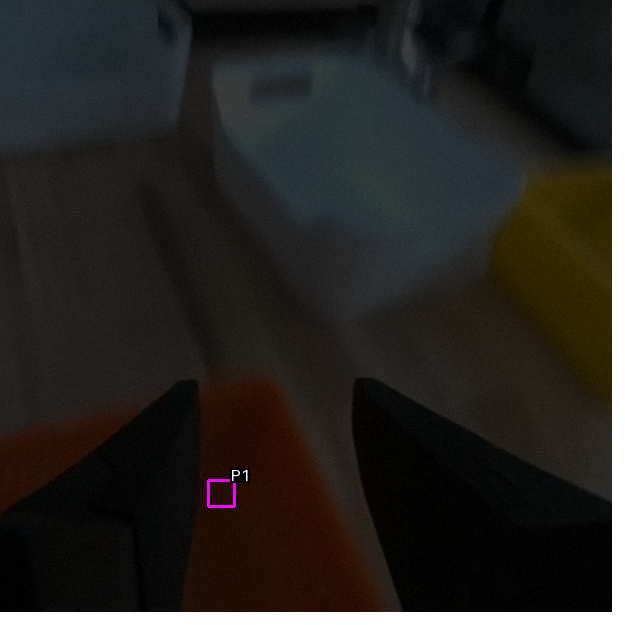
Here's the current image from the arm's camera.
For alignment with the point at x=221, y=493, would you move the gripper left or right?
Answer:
Left
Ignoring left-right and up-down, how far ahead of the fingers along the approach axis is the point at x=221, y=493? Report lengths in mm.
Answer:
About 122 millimetres
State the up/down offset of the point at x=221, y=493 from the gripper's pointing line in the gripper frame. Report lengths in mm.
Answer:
122 millimetres down
